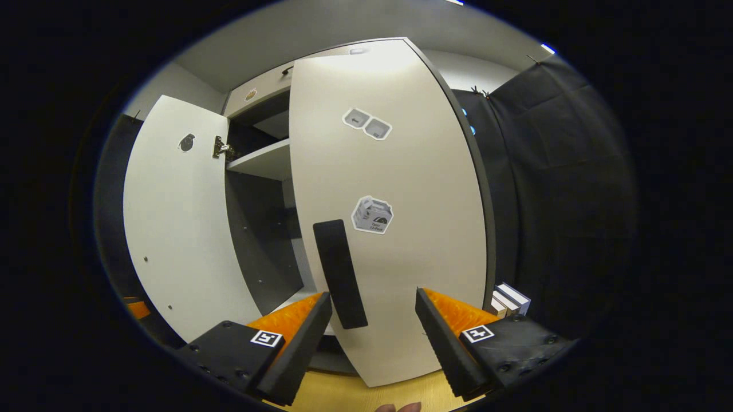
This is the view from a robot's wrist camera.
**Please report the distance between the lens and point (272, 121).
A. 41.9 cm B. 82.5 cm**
A

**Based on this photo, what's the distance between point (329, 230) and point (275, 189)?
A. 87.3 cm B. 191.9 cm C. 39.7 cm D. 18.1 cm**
C

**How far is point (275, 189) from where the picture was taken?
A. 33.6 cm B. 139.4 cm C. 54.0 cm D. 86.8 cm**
C

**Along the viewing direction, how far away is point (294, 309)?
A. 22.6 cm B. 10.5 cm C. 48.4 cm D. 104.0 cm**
B

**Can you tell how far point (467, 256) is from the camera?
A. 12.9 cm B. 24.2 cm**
B

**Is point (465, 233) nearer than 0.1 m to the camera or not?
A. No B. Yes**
A

